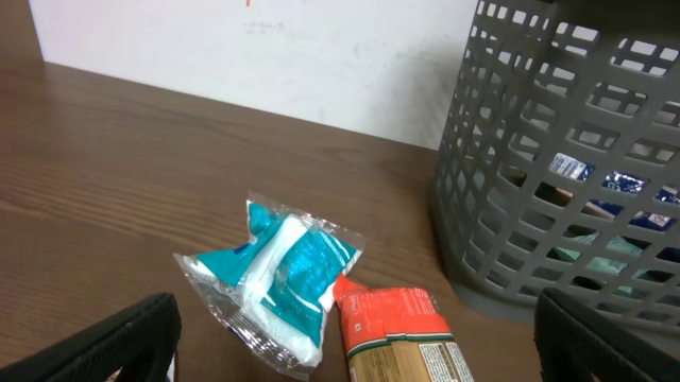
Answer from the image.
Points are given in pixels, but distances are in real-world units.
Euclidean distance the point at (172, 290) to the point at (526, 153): 29 cm
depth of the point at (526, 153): 24 cm
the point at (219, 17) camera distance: 53 cm
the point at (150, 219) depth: 33 cm
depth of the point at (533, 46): 22 cm
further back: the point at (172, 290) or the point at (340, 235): The point at (340, 235)
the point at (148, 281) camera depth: 27 cm
